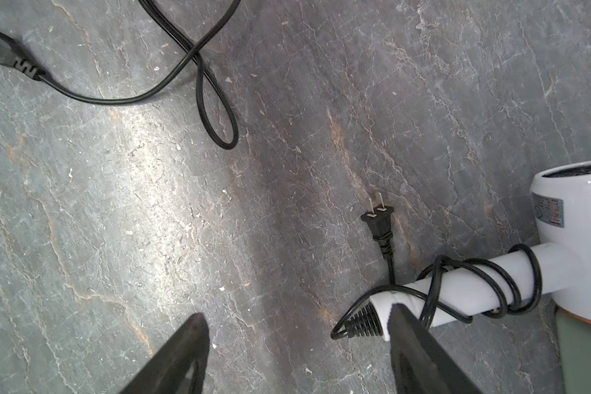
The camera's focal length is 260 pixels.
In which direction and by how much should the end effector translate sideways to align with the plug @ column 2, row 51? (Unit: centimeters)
Left: 25.6 centimeters
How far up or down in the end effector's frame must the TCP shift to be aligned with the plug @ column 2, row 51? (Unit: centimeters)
Up: 8.6 centimeters
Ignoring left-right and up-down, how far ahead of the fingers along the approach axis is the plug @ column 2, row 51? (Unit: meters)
0.184 meters
